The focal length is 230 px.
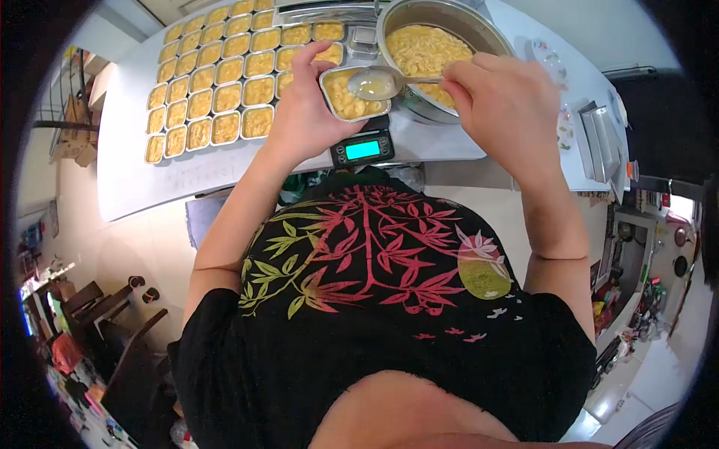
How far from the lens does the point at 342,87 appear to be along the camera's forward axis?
229mm

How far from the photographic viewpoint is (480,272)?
0.179 meters

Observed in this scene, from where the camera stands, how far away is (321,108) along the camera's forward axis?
198 mm

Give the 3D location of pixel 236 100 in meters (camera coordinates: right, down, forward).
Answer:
(-0.287, -0.290, 0.379)

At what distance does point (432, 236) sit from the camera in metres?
0.195

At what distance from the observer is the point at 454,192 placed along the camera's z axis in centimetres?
120.0

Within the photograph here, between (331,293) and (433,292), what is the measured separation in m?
0.077

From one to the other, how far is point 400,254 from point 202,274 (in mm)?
236

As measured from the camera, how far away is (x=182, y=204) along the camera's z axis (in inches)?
40.65

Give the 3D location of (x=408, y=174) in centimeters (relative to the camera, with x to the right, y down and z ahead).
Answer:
(18.3, -26.2, 100.6)

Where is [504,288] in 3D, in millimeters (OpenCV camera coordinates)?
(119, 49, 173)

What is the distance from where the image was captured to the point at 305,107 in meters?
0.189

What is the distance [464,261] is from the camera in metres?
0.184

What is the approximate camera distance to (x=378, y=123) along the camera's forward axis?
0.435m
